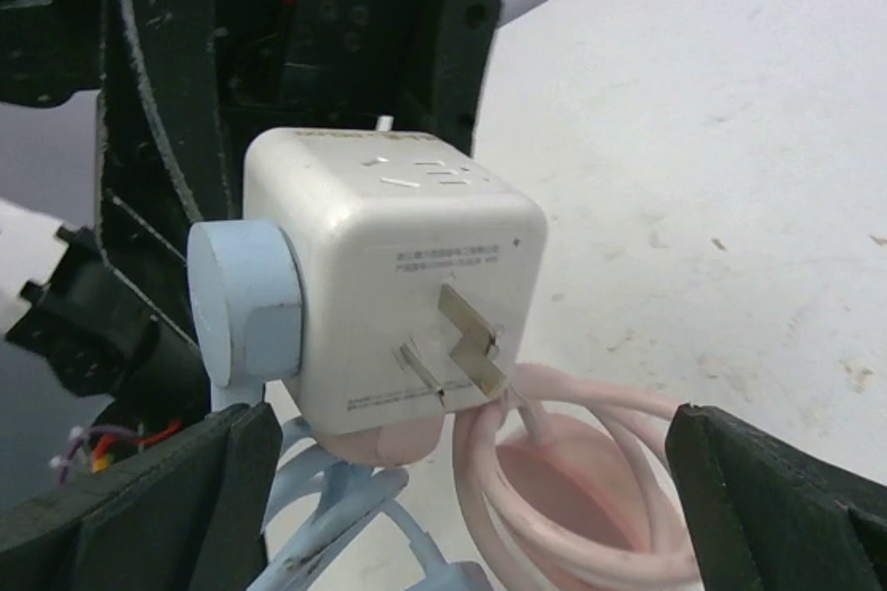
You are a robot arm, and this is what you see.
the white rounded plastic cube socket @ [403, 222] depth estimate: 138 millimetres.
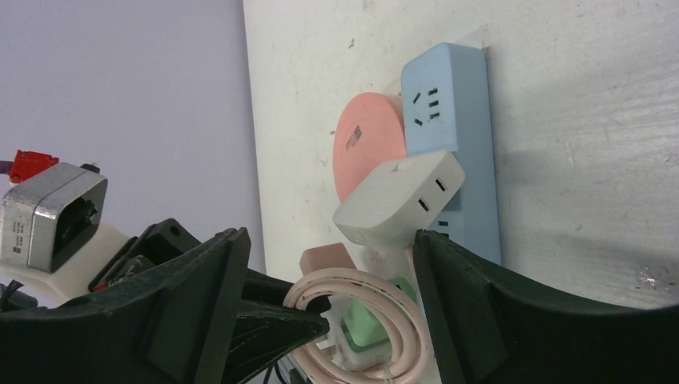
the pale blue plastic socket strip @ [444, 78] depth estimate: 169 millimetres.
